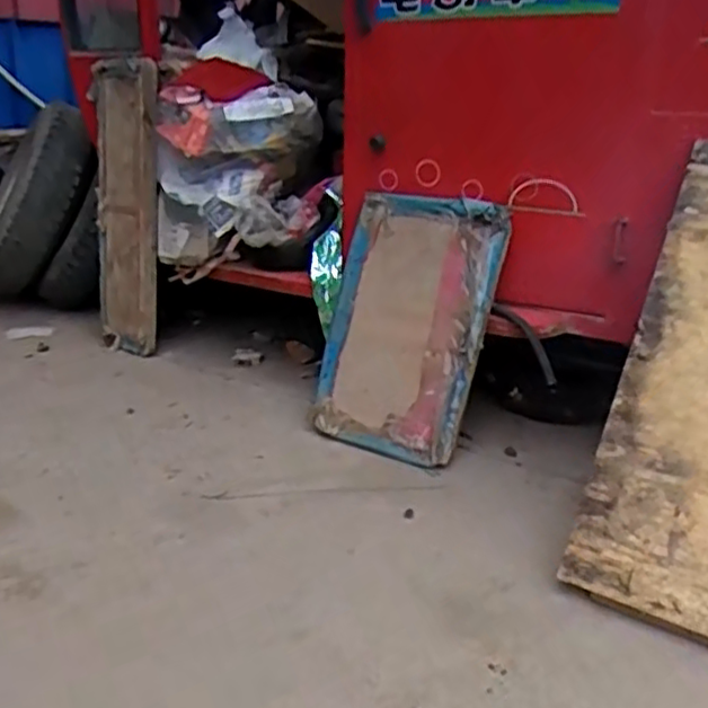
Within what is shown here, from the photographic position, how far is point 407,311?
52.57 inches

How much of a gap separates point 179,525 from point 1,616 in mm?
257

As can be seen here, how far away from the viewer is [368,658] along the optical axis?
2.852ft

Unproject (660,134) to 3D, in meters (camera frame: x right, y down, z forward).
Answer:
(0.437, -0.313, 1.065)

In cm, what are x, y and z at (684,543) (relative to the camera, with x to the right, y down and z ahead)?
(41.1, 23.6, 92.7)

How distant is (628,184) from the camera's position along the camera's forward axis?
1.120m

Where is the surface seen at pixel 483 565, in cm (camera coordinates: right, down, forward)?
(18.0, 29.5, 104.2)

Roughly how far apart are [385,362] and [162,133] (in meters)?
0.832

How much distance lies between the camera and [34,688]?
0.857 metres

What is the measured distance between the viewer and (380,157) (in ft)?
4.235

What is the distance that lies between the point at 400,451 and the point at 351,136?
55.9 cm

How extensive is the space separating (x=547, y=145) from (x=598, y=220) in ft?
0.463

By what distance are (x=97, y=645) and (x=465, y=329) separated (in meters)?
0.726

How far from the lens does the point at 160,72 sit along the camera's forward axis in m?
1.737

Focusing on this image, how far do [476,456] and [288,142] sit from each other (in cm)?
71.3

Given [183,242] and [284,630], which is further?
[183,242]

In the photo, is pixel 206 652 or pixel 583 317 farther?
pixel 583 317

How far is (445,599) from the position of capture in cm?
97.7

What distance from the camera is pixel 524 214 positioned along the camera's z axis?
121.4cm

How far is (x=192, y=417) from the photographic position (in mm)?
1483

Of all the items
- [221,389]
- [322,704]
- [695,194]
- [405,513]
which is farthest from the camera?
[221,389]

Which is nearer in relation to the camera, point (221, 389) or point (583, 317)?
point (583, 317)

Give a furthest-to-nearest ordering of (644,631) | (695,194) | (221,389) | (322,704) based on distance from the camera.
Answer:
(221,389), (695,194), (644,631), (322,704)
